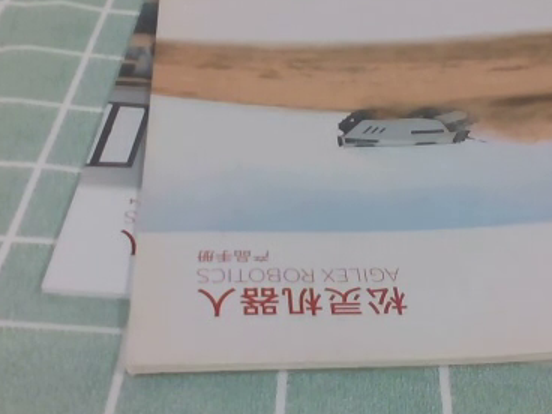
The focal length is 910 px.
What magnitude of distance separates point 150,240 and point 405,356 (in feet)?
0.332

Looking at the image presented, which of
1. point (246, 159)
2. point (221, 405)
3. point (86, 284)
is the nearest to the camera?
point (221, 405)

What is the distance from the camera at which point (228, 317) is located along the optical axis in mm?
295

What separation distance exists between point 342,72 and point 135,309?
0.164 m

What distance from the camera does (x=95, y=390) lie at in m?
0.278

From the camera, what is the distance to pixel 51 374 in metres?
0.284

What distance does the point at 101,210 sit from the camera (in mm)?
341

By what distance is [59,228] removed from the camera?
0.336 metres

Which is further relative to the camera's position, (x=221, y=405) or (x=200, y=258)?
(x=200, y=258)

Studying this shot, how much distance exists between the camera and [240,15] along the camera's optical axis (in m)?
0.451

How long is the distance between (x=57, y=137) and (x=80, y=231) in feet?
0.212

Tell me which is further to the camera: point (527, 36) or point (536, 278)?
point (527, 36)

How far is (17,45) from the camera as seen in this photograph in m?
0.440

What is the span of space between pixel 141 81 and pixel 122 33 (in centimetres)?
4.9

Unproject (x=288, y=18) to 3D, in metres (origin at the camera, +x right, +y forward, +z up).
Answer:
(0.006, 0.447, 0.091)

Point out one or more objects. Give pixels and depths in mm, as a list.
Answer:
- booklet [411,140]: 367 mm

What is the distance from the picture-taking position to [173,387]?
0.278 meters

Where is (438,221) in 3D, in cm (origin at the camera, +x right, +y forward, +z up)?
(5.9, 32.8, -0.5)
